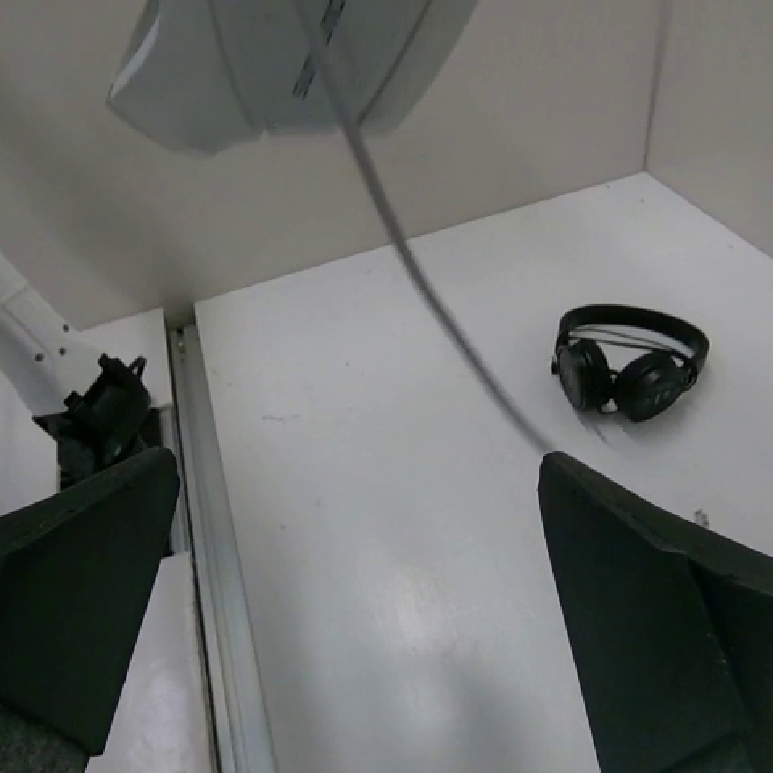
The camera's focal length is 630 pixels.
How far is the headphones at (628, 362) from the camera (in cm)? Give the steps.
Actual size ≈ 13.3 cm
Edge pixels: (556, 348), (697, 377)
Size in pixels = √((697 − 556)² + (377 − 348)²) = 144 px
Depth = focal length × actual size ÷ size in pixels = 630 × 13.3 ÷ 144 = 58.2 cm
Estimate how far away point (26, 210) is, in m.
0.72
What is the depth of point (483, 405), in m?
0.66
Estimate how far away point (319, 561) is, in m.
0.56
